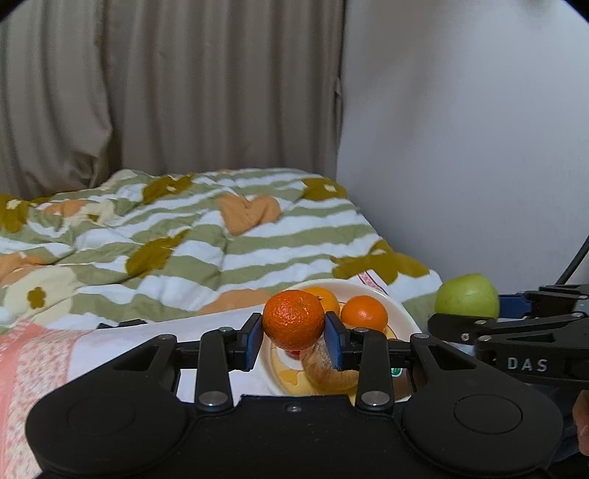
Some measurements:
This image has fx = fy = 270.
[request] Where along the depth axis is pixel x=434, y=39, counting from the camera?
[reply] 22.5 inches
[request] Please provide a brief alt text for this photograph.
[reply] A black gripper holds an orange fruit in front of a plate of fruit, with a bed in the background.
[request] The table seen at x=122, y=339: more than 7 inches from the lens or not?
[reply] yep
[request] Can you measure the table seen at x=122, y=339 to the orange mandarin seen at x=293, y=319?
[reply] 11.4 inches
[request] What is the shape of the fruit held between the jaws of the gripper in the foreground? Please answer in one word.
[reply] Spherical
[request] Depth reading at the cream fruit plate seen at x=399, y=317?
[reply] 13.2 inches
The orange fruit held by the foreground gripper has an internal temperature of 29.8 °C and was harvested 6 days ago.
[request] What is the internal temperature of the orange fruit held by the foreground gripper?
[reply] 29.8 °C
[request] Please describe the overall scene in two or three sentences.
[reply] A black gripper in the foreground grasps an orange fruit above a white surface, with a plate of assorted fruit behind it. A second black device is visible at the right, next to a green fruit. A bed with a patterned quilt, a closed grey curtain and a plain wall form the background.
